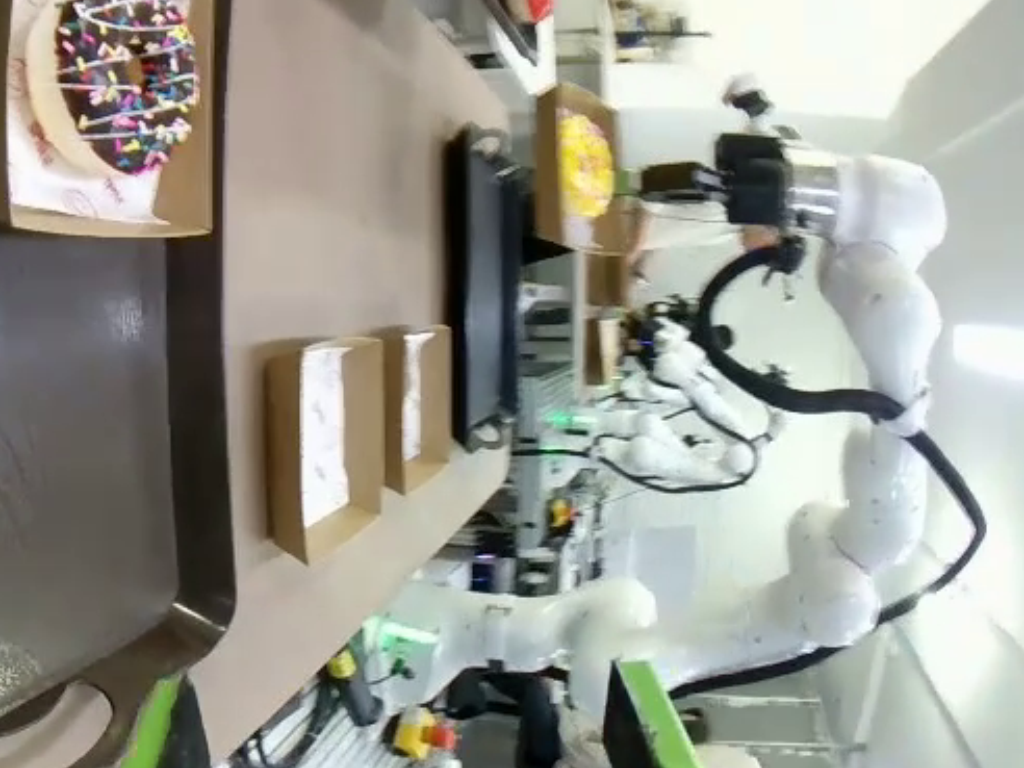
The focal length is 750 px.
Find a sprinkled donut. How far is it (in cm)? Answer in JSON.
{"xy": [111, 55], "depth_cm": 25.4}
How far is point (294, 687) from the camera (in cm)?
54.4
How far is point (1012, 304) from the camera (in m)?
2.35
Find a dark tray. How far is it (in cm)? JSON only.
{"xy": [1, 471], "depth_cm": 27.7}
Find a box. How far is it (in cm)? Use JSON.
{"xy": [300, 533], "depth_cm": 49.2}
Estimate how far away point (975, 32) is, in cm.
235.5
